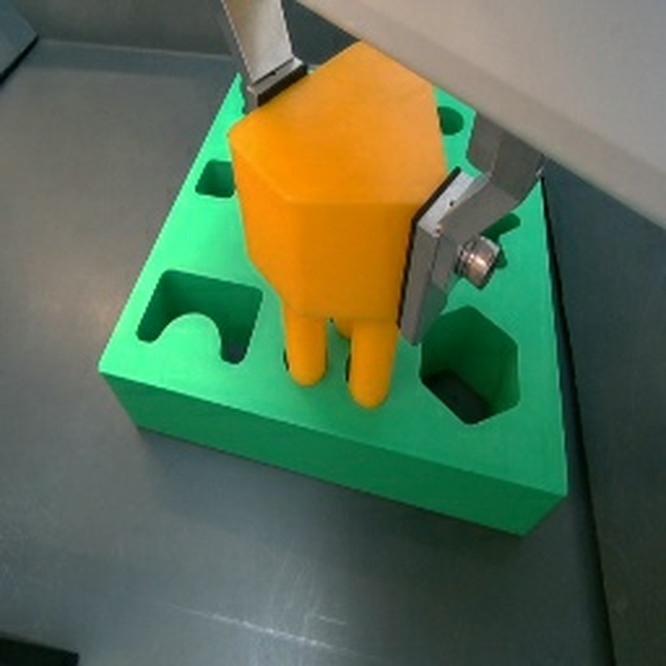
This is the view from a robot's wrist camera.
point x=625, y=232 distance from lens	24.9 cm
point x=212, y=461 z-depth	23.5 cm
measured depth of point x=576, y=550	21.0 cm
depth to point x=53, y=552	21.5 cm
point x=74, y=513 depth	22.4 cm
